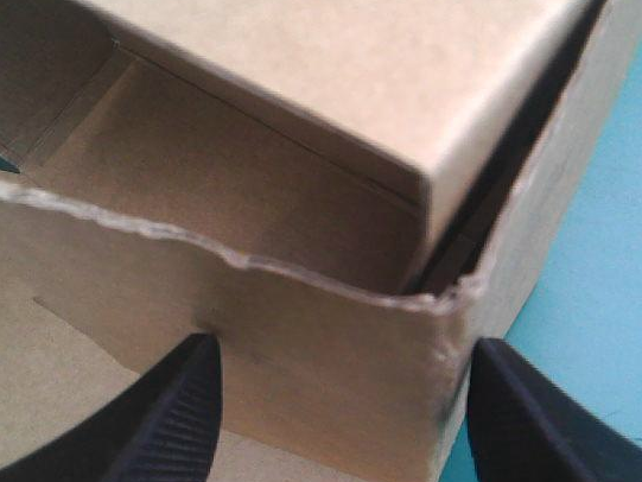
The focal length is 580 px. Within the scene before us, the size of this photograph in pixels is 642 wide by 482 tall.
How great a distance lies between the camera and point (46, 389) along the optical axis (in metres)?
0.30

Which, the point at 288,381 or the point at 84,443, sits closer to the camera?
the point at 84,443

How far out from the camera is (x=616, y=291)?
0.25 metres

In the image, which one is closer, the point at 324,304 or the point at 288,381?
the point at 324,304

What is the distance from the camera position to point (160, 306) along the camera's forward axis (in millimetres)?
129

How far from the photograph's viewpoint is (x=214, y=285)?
3.86 inches

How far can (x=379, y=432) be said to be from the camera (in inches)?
6.03

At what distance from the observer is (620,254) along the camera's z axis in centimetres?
25.6

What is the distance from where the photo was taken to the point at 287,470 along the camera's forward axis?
0.26 m

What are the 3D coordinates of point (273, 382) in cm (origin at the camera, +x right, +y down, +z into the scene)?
(-1.2, 3.6, 14.9)

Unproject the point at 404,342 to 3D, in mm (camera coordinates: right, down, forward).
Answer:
(12, 15, 87)

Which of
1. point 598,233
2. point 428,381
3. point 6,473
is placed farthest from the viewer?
point 598,233

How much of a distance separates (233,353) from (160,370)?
0.120ft

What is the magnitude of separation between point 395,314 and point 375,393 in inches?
1.81

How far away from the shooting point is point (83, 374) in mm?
299

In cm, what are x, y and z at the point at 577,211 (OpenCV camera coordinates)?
(11.7, -1.3, 26.6)

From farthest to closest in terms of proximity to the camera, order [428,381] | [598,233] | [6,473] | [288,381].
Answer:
1. [598,233]
2. [288,381]
3. [428,381]
4. [6,473]

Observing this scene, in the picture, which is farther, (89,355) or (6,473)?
(89,355)

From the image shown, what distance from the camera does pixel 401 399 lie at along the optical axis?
0.12m

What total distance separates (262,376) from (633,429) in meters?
0.17

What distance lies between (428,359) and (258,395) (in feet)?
0.32

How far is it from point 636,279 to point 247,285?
218 mm

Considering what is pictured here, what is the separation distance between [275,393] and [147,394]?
2.83 inches
